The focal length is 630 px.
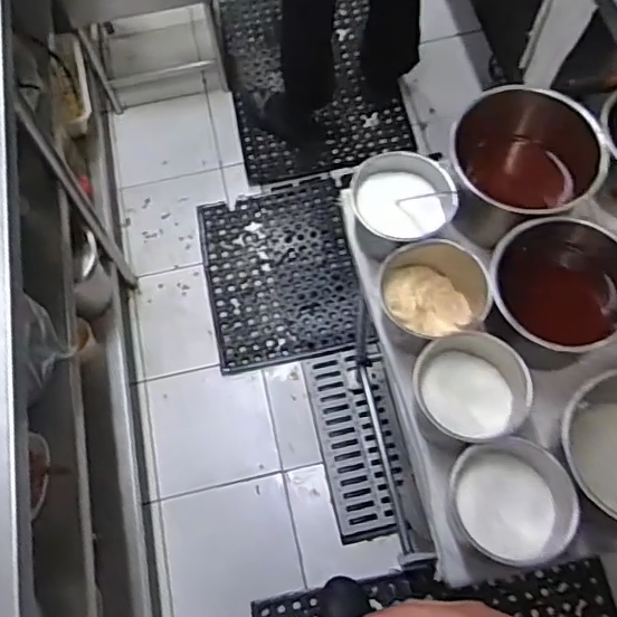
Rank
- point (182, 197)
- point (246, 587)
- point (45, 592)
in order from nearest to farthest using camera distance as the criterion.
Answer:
point (45, 592)
point (246, 587)
point (182, 197)

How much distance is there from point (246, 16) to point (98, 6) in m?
0.48

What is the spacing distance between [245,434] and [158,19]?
1.47 meters

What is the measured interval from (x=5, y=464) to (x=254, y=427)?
904 millimetres

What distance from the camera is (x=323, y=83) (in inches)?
73.43

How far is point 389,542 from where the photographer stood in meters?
1.41

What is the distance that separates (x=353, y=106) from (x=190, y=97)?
1.709ft

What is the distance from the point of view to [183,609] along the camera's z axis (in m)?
1.39

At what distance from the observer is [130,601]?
4.063ft

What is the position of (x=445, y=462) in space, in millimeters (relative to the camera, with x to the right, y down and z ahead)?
(151, 169, 696)

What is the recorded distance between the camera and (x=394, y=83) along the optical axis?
195.4 cm

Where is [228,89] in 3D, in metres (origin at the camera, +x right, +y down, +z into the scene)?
(-0.254, -0.694, 2.007)

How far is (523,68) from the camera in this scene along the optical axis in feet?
4.22

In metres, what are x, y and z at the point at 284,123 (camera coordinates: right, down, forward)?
(-0.072, -0.555, 1.896)

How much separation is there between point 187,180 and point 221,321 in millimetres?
479

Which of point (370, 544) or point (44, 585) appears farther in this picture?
point (370, 544)

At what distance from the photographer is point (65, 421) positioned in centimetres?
100.8

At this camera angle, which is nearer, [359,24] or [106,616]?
[106,616]

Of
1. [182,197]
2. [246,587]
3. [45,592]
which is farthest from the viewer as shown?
[182,197]

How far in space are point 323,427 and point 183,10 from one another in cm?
150.3

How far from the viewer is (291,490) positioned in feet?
4.85

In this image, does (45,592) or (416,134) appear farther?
(416,134)

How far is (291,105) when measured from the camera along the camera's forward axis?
1882mm
